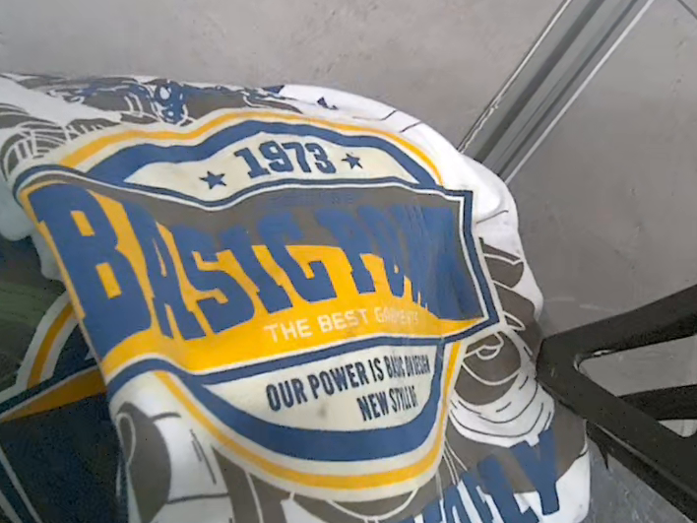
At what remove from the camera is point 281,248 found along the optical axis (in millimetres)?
189

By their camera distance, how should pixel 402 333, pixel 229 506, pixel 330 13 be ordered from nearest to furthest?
pixel 229 506 → pixel 402 333 → pixel 330 13

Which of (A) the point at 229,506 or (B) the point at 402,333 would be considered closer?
(A) the point at 229,506

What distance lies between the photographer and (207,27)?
32.4cm

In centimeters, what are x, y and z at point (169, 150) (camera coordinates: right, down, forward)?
(-4.9, -3.0, 19.6)

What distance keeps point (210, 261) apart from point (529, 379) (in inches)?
4.60

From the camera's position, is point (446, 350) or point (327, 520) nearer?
point (327, 520)

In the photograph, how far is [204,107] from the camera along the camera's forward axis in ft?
0.721

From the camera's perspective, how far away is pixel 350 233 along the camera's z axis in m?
0.208

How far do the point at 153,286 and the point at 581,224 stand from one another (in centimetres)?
38.1

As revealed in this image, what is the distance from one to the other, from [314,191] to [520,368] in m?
0.091

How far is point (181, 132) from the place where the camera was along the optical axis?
0.205 m

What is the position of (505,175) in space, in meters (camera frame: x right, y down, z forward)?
(0.129, -0.065, 0.522)

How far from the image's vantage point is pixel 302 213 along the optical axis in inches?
7.97

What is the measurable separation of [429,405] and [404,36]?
259 mm

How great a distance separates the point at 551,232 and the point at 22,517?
0.401m

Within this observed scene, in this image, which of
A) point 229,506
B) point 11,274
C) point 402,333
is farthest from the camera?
point 11,274

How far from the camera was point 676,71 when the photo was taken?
1.377 feet

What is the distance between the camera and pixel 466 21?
16.10 inches

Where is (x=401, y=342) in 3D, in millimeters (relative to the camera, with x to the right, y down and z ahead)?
(17, 23, 197)

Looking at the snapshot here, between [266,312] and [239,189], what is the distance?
1.60 inches

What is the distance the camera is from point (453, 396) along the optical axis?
20.2cm
